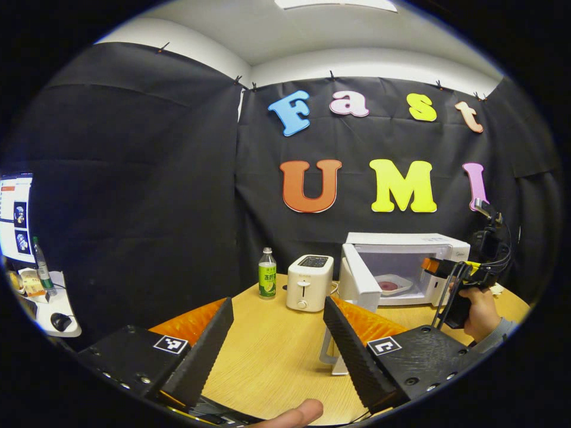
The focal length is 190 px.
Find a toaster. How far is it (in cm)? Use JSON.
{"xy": [309, 282], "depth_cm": 49.8}
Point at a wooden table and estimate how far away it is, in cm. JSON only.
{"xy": [276, 350], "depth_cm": 32.9}
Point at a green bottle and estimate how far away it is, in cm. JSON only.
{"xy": [266, 281], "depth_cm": 59.1}
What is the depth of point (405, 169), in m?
0.733
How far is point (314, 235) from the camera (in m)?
0.897
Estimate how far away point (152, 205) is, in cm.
63.7
